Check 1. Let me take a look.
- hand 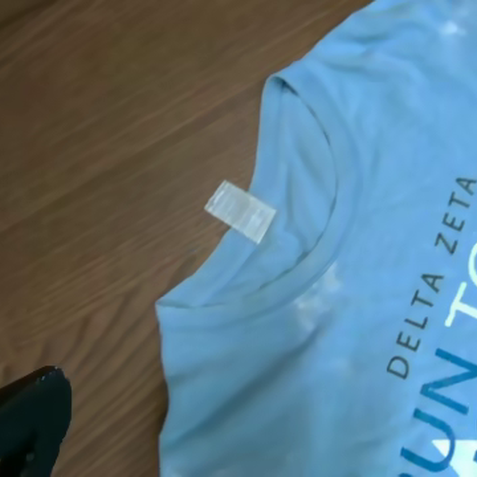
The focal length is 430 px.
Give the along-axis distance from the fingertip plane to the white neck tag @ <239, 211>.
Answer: 21.9 centimetres
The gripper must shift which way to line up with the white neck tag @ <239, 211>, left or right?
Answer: left
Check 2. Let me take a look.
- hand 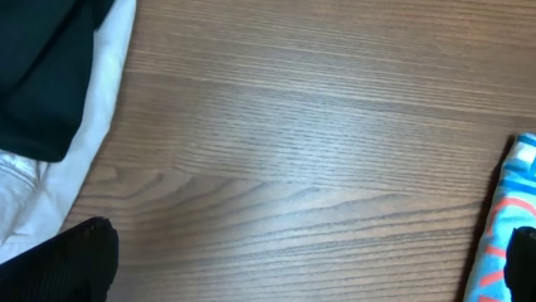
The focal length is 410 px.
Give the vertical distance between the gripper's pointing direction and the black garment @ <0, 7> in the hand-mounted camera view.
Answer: up 1.2 centimetres
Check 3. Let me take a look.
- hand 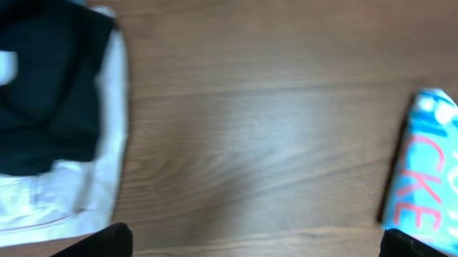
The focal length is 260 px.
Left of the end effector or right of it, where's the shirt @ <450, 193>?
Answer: right
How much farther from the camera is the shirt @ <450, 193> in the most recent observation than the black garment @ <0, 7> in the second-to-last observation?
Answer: 11.6 centimetres
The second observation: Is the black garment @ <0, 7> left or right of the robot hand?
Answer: left
